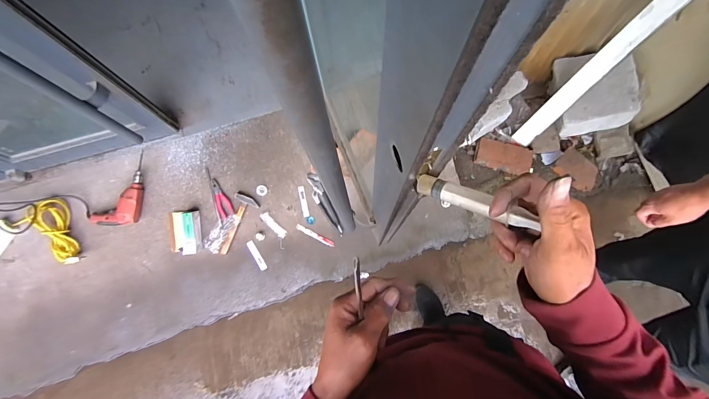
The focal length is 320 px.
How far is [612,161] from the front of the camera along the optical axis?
49.12 inches

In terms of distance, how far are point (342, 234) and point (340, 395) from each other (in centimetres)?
90.1

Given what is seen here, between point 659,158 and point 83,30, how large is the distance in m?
2.240

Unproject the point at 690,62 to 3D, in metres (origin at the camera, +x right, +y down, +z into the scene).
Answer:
(1.024, -0.416, 0.977)

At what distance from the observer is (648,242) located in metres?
0.761

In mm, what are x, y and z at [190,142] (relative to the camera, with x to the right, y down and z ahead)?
(-601, -210, 1175)

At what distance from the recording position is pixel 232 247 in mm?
1173

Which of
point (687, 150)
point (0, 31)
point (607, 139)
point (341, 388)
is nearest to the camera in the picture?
point (341, 388)

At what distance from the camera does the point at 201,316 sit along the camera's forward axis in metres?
1.151

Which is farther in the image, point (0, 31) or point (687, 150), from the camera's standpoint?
point (687, 150)

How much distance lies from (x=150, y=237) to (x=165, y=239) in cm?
4.6

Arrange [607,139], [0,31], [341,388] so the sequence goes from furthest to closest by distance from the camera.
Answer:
1. [607,139]
2. [0,31]
3. [341,388]

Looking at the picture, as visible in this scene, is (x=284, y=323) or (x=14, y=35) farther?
(x=284, y=323)

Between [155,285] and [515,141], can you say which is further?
[515,141]

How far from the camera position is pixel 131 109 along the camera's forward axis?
997 millimetres

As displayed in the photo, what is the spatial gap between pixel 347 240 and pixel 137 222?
743 millimetres

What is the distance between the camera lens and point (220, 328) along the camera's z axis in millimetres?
1151

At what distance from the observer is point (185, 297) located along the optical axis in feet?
3.751

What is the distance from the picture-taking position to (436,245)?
124.9cm

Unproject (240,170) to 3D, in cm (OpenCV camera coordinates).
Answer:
(-42.3, -10.6, 118.6)

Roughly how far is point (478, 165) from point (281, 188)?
78.6 centimetres

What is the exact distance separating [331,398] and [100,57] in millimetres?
1494

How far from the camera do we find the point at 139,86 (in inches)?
46.44
